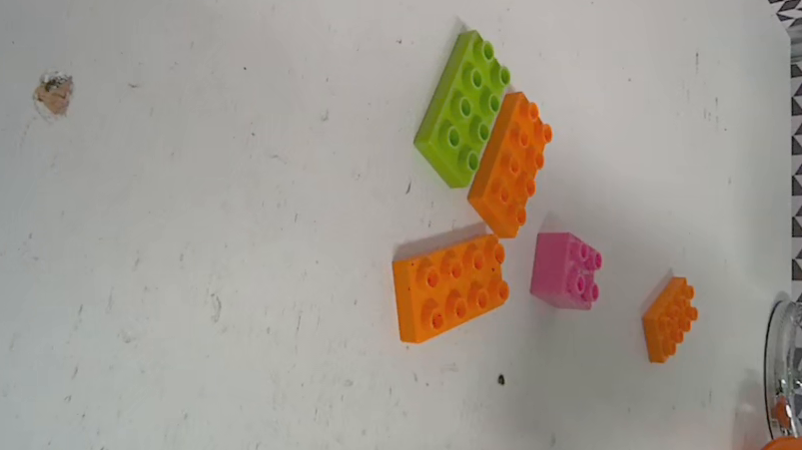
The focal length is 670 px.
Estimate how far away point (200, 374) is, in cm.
21.1
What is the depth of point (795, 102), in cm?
85.9
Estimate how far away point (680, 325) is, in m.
0.469
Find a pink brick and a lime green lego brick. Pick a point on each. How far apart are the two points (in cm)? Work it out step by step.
Pink brick: at (567, 262), depth: about 34.7 cm
Lime green lego brick: at (474, 84), depth: about 31.0 cm
Difference in the image plane: about 9.8 cm
Depth difference = 34.7 - 31.0 = 3.7 cm
Distance = sqrt(difference in the image plane^2 + depth difference^2) = sqrt(9.8^2 + 3.7^2) = 10.5 cm
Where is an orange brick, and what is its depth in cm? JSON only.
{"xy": [447, 283], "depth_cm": 28.9}
